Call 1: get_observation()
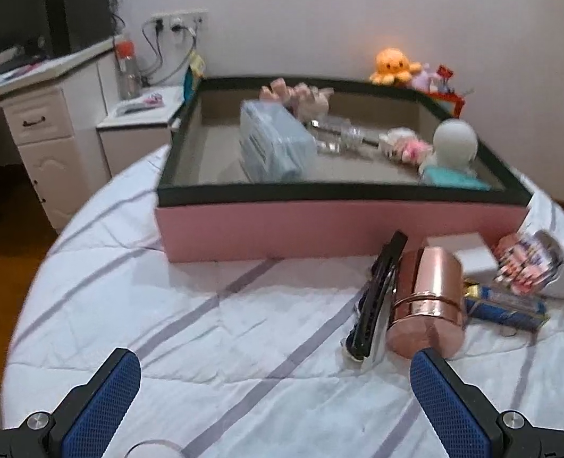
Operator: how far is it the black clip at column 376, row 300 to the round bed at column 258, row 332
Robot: 2.7 inches
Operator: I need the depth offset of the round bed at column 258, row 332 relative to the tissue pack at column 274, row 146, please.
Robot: -1.7 inches
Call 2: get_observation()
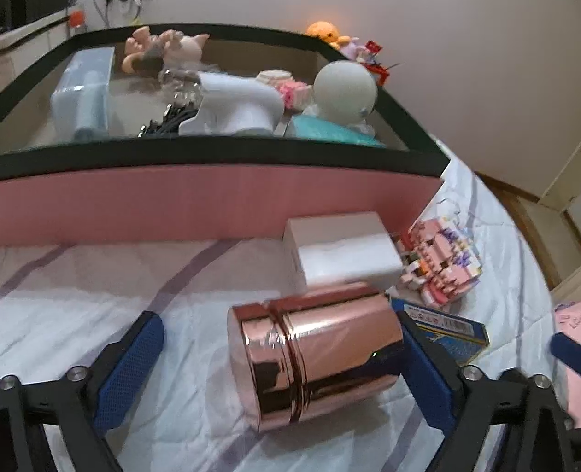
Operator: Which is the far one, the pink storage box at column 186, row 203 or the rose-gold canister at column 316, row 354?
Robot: The pink storage box
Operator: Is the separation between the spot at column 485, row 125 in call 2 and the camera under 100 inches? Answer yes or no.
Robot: Yes
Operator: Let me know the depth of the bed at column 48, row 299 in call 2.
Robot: 3.6 inches
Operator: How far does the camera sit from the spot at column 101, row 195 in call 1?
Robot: 10.5 inches
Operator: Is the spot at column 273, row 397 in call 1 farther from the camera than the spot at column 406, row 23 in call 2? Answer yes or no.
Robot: No
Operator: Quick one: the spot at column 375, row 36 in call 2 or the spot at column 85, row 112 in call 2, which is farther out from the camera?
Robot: The spot at column 375, row 36 in call 2
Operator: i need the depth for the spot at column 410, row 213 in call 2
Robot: 6.2 inches
